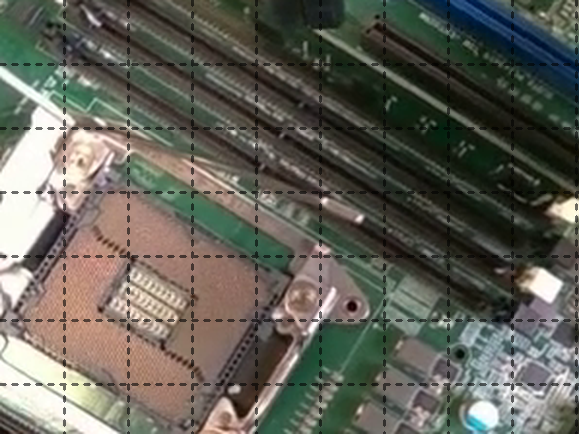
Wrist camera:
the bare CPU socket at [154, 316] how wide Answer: 5.8cm.
